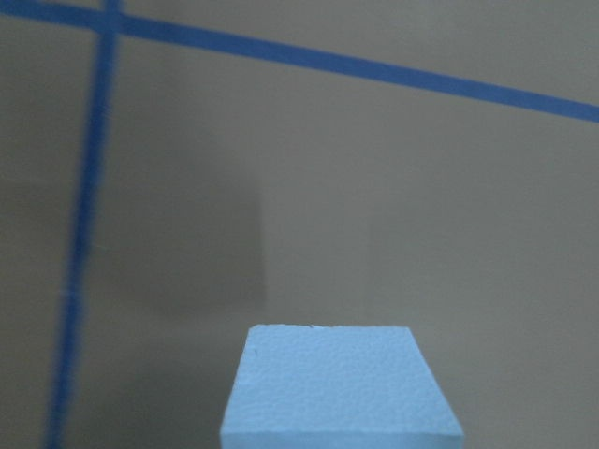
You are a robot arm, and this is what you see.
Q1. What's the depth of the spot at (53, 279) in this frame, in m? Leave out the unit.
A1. 0.22

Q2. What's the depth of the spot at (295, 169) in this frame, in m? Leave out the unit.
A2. 0.24

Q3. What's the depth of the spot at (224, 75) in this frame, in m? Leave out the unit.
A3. 0.23

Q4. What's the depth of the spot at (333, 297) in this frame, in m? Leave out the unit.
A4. 0.25

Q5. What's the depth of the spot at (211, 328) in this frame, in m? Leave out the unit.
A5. 0.24

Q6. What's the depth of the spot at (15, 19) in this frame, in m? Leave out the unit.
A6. 0.21

